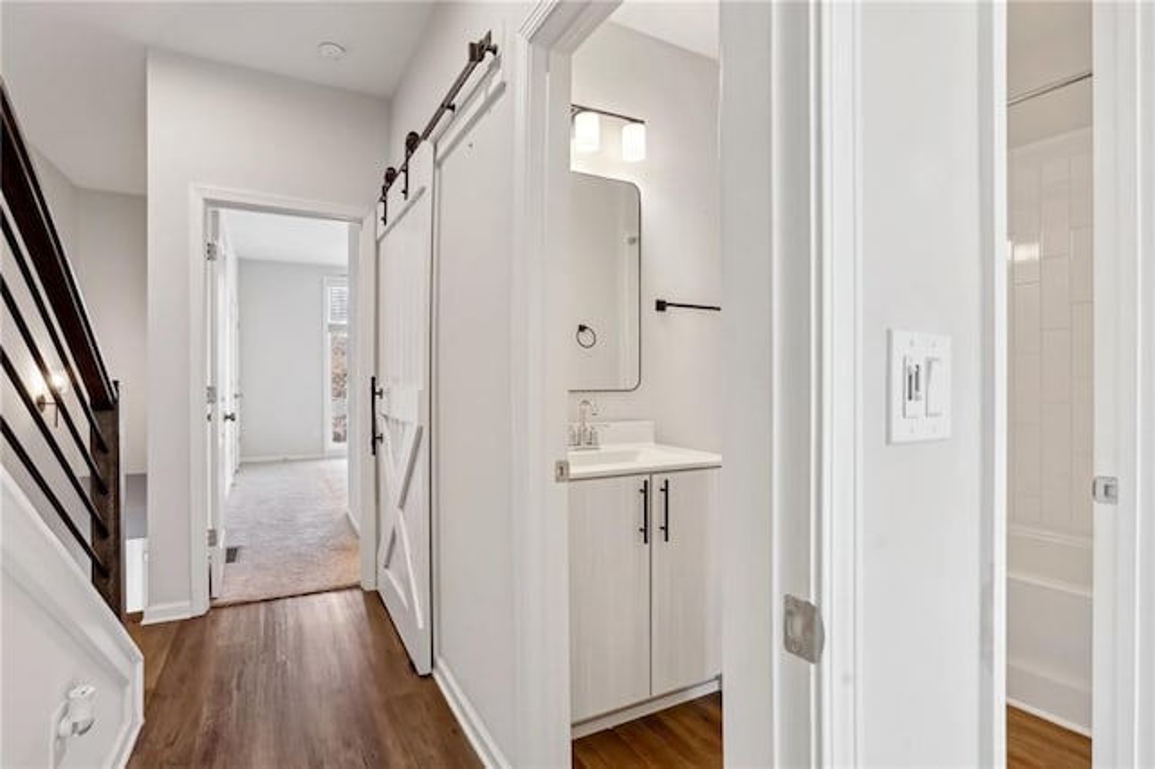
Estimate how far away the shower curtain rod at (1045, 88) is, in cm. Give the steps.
Edges: (1006, 103), (1092, 74)
Real size ≈ 33.2 cm
Size in pixels = √((1092 - 1006)² + (103 - 74)²) = 91 px
Focal length ≈ 610 px
Distance from the camera = focal length × real size / size in pixels = 610 × 33.2 / 91 = 222.5 cm
